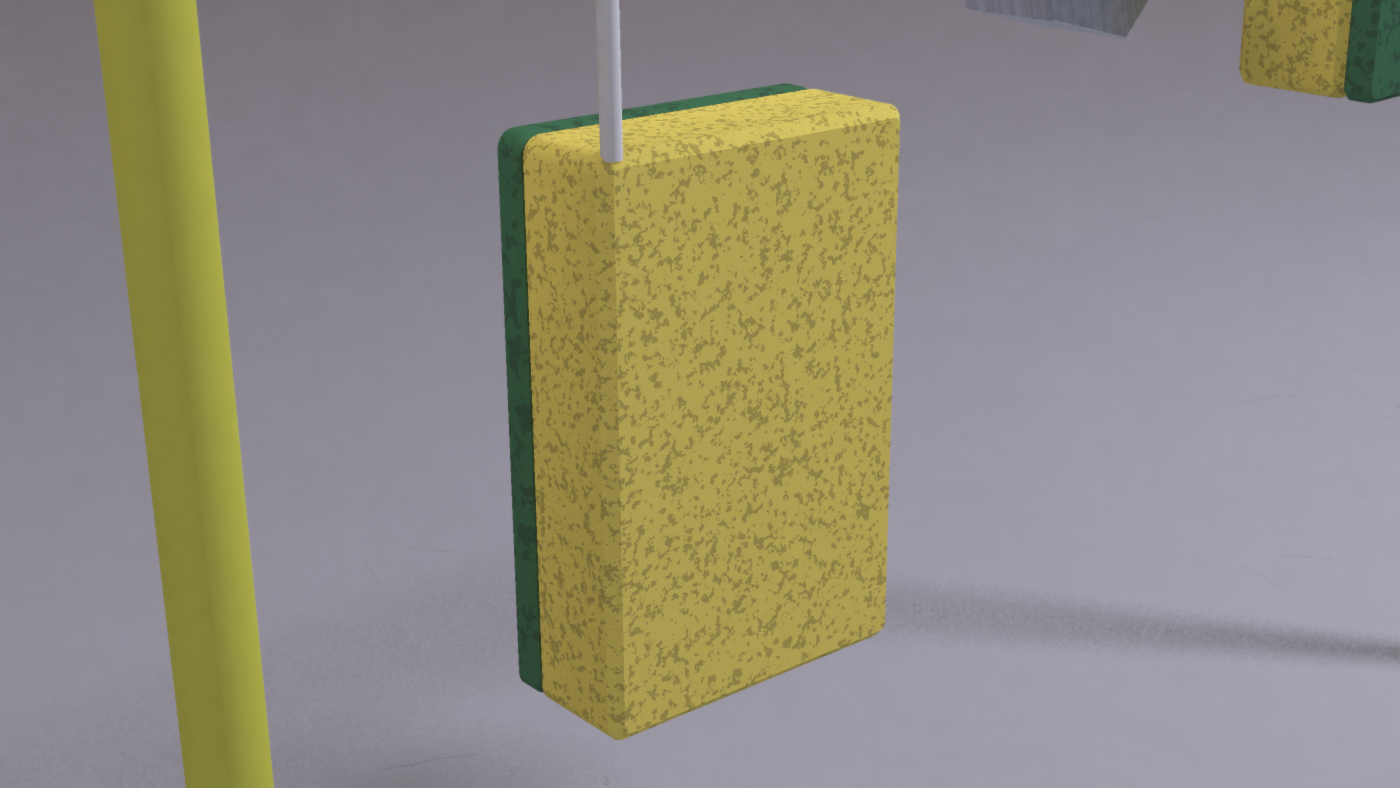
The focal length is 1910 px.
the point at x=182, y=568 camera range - 24.6 cm
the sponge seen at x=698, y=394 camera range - 30.1 cm
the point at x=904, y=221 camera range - 123.0 cm
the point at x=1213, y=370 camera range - 94.9 cm
